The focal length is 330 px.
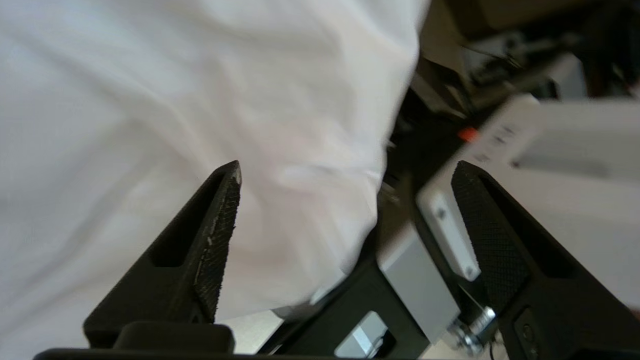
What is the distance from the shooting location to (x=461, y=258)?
370 mm

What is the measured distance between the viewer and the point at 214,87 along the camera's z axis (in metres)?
0.259

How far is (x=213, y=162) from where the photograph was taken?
10.47 inches

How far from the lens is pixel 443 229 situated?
350 mm
